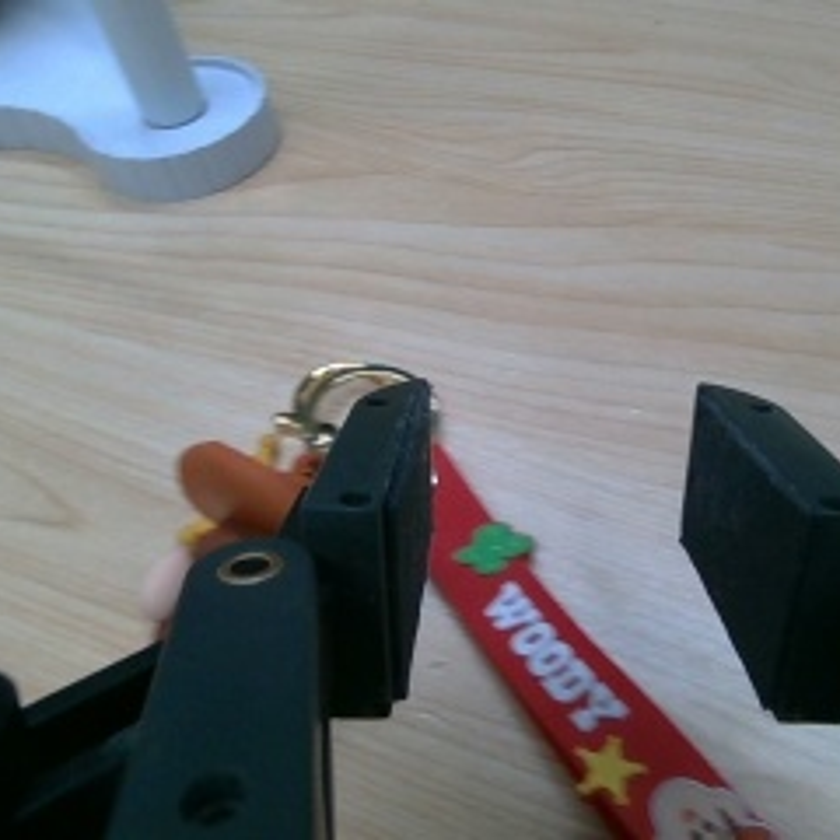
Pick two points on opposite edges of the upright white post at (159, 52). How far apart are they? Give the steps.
Real span ≈ 1.8 cm
Edges: (123, 69), (181, 43)
Span in the image = sqrt((181 - 123)^2 + (69 - 43)^2) = 64 px
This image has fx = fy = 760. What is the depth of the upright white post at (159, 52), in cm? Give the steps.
Depth = focal length * real span / span in the image = 760 * 1.8 / 64 = 21.4 cm
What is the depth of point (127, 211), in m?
0.227
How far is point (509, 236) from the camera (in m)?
0.212
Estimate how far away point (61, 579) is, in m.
0.153
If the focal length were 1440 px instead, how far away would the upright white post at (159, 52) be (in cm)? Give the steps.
Depth = focal length * real span / span in the image = 1440 * 1.8 / 64 = 40.5 cm
